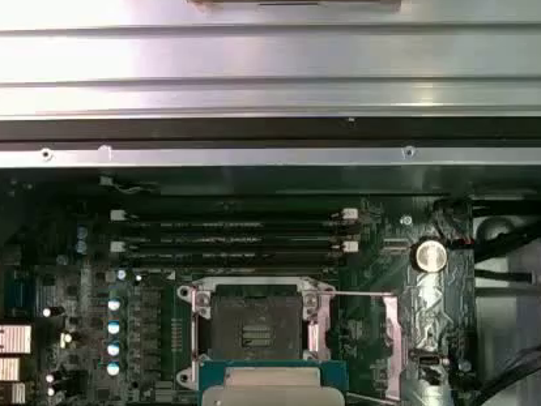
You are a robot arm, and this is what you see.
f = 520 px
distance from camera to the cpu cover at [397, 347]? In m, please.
about 0.336 m
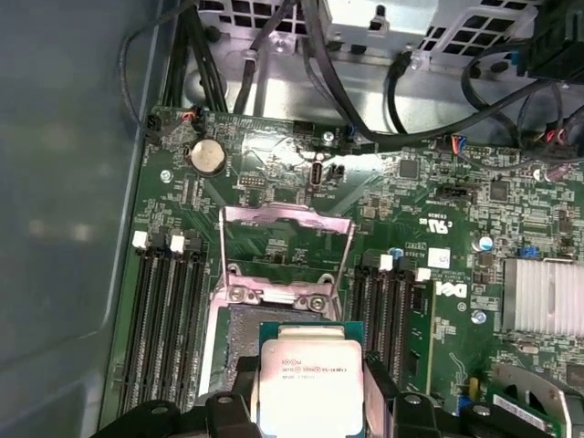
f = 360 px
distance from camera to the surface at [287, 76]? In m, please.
about 0.243 m
